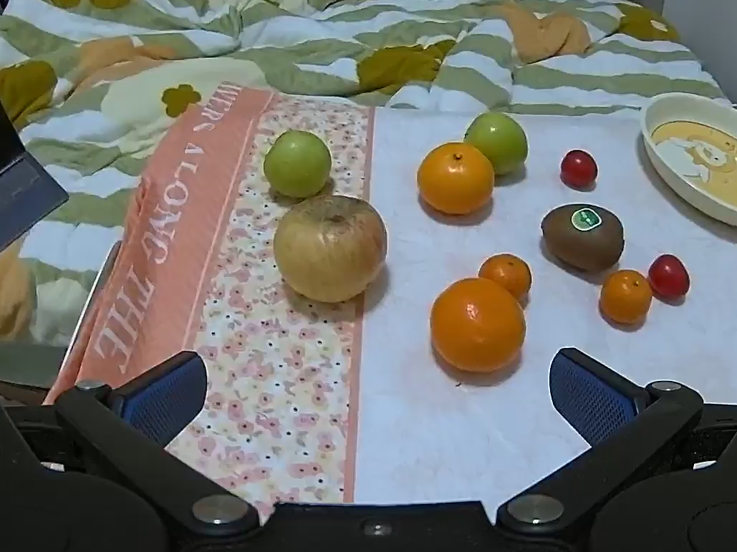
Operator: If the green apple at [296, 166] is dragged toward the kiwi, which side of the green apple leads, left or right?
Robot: right
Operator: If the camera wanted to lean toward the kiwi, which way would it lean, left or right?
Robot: right
